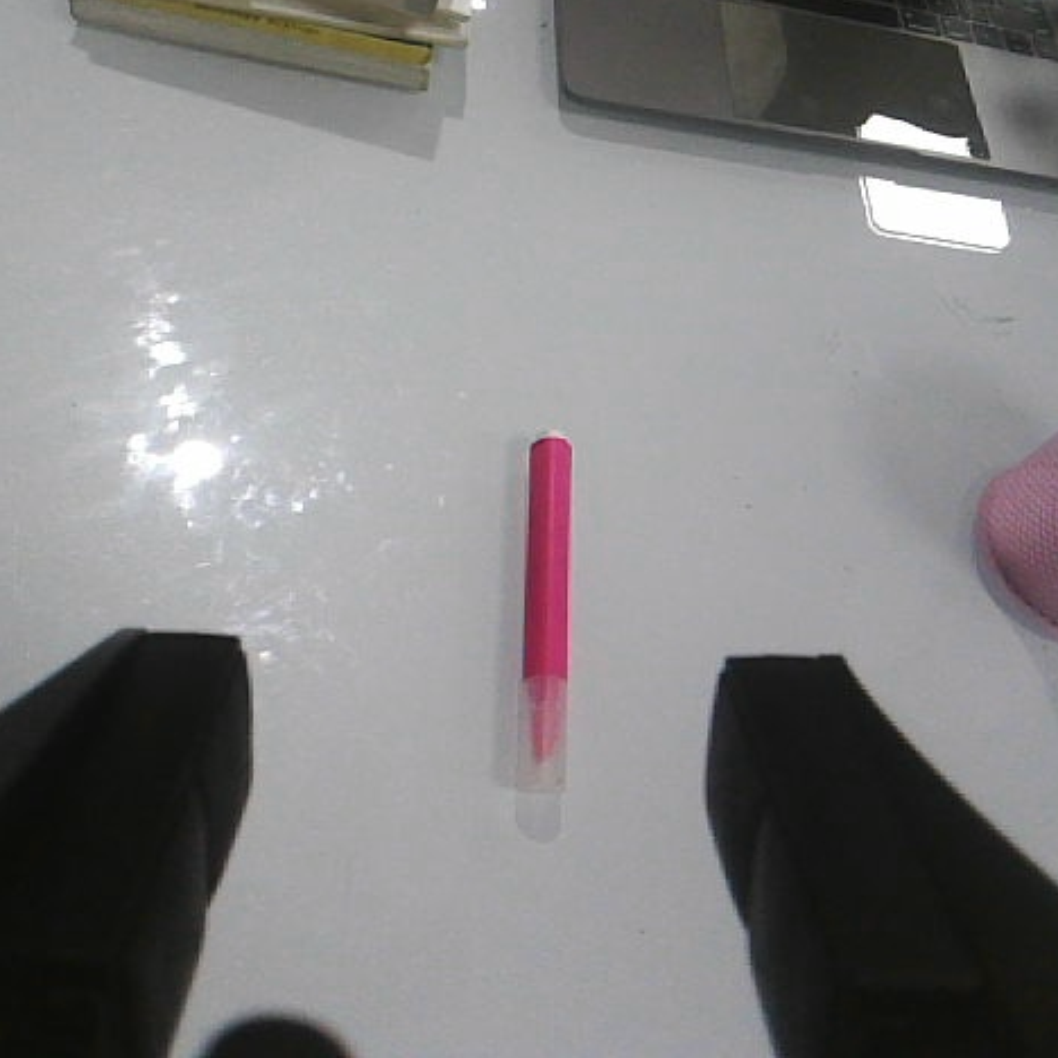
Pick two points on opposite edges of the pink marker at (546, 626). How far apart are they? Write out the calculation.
Physical size ≈ 12.6 cm
Edge pixels: (541, 790), (553, 435)
Apparent size = √((553 - 541)² + (790 - 435)²) = 355 px
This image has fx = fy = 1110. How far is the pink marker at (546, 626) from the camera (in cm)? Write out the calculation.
Depth = focal length · physical size / apparent size = 1110 · 12.6 / 355 = 39.4 cm
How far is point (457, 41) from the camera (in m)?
0.496
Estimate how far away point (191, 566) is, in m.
0.370
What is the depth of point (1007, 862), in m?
0.082
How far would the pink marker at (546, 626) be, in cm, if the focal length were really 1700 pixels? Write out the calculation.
Depth = focal length · physical size / apparent size = 1700 · 12.6 / 355 = 60.3 cm
